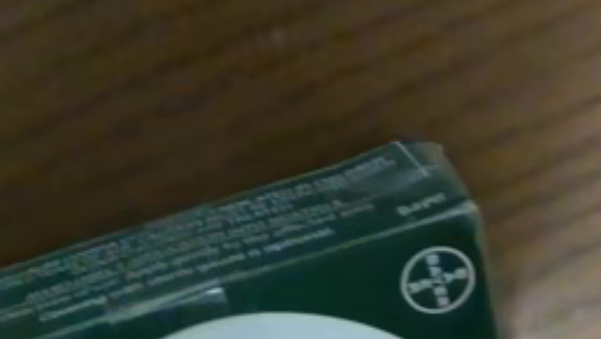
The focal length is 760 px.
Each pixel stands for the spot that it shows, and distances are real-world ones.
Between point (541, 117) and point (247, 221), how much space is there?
0.04 m

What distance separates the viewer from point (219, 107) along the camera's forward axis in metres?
0.10

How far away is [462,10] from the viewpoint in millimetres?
97

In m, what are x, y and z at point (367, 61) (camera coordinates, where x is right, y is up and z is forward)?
(0.008, 0.013, 0.097)

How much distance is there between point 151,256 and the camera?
0.09m

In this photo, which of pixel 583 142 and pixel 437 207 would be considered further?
pixel 583 142

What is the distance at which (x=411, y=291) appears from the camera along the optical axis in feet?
0.26

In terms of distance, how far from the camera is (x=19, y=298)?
0.284 feet

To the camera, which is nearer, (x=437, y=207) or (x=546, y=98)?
(x=437, y=207)

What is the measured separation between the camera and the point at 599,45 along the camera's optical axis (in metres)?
0.10

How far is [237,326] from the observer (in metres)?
0.08

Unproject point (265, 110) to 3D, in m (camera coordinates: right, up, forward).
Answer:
(-0.005, 0.007, 0.097)

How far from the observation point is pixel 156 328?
0.250ft

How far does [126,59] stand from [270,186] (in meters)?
0.03

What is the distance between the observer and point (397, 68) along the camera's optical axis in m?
0.10

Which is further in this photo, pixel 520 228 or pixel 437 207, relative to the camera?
pixel 520 228

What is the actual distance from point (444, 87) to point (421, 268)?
2.9 cm

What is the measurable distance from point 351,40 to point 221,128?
0.064ft

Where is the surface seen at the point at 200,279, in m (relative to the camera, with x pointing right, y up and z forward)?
(-0.011, -0.012, 0.079)

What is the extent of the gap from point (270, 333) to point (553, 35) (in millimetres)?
52
